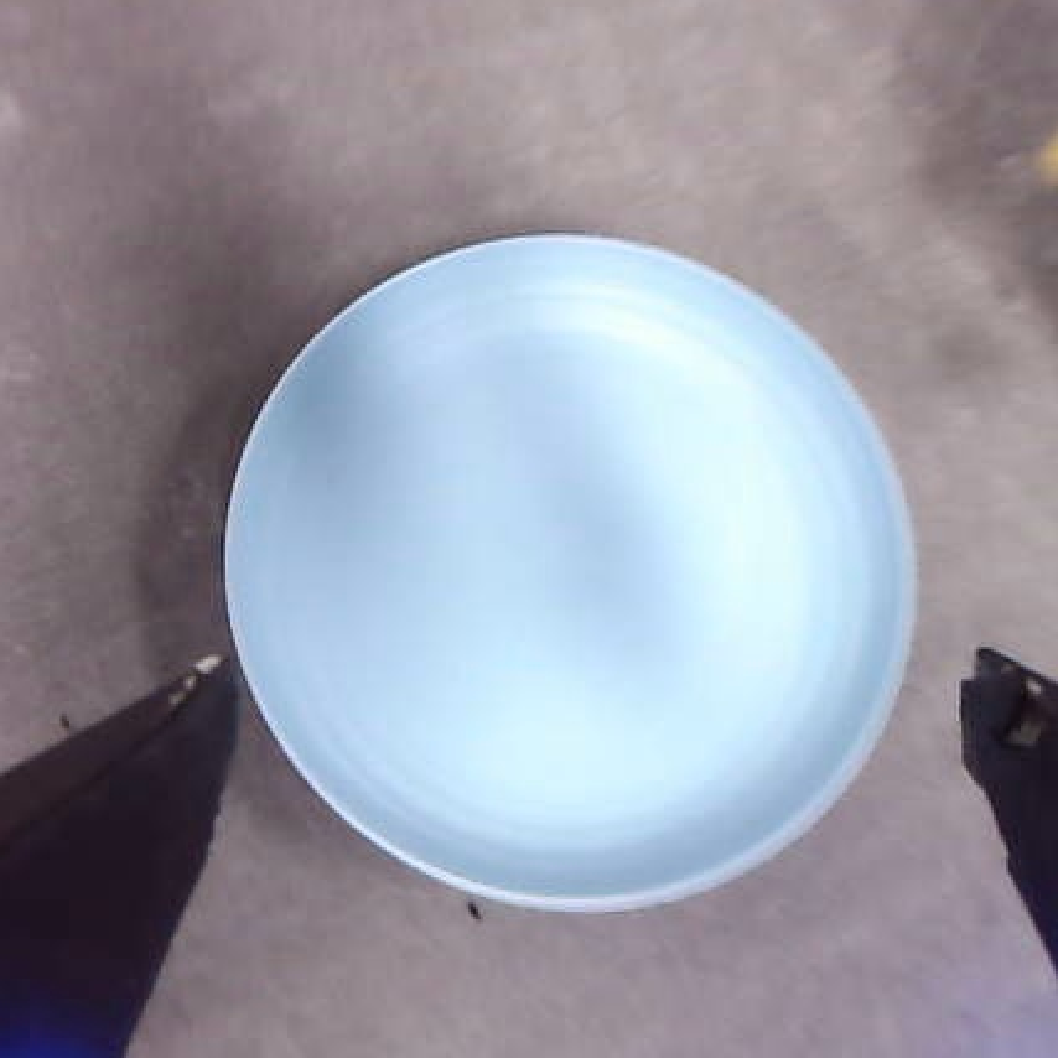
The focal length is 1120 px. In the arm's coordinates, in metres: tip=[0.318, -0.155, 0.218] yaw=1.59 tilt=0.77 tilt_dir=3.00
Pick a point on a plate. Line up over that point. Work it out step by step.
Plate: pixel (571, 561)
Going straight down, the gripper lands at: (498, 836)
Error right in the image ~ 0.019 m
Error up in the image ~ 0.081 m
Image right, in the arm's axes = (cos(yaw), sin(yaw)) = (cos(1.59), sin(1.59)) = (-0.019, 1.000)
Image up, in the arm's axes = (-sin(yaw), cos(yaw)) = (-1.000, -0.019)
Move = error right * image right + error up * image up = 0.019 * (-0.019, 1.000) + 0.081 * (-1.000, -0.019) = (-0.081, 0.017) m
New position = tip + move = (0.318, -0.155) + (-0.081, 0.017) = (0.237, -0.138) m
Distance to move = sqrt((-0.081)**2 + 0.017**2) = 0.083 m
Lined up to begin with (within 0.02 m)? 0.083 >= 0.02, so no
